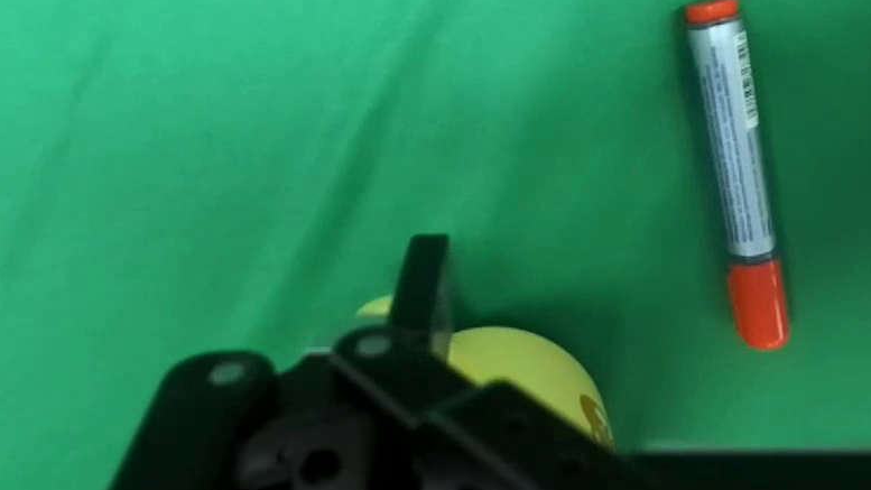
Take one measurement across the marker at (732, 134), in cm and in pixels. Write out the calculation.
Real size ≈ 12.8 cm
Edges: (711, 0), (767, 350)
Size in the image = √((767 - 711)² + (350 - 0)²) = 354 px
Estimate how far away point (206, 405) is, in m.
0.10
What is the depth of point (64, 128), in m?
0.29
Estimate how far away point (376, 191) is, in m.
0.30
